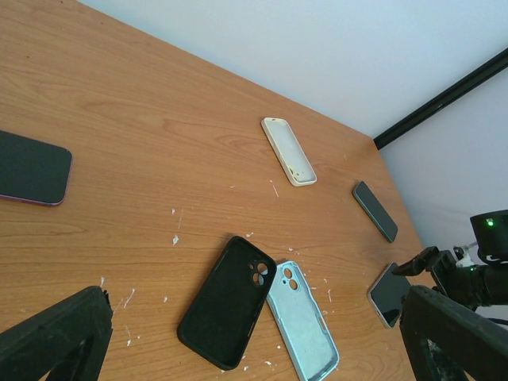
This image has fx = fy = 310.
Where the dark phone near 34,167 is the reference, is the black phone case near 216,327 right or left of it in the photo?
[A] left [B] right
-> B
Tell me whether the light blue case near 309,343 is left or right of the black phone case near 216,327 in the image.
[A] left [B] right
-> B
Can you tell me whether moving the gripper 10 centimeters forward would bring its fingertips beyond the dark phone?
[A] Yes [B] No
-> B
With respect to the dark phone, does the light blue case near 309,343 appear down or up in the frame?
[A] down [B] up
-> A
